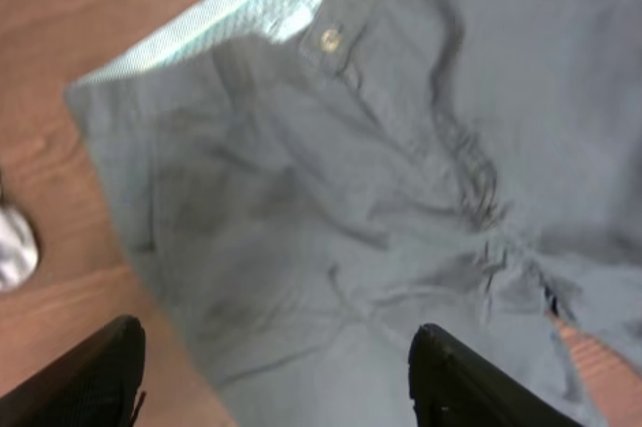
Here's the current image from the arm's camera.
Operator: how far the wrinkled grey cloth seen at [437, 173] from gripper fingers
Give it in millimeters. Leave out the unit.
Robot: 313
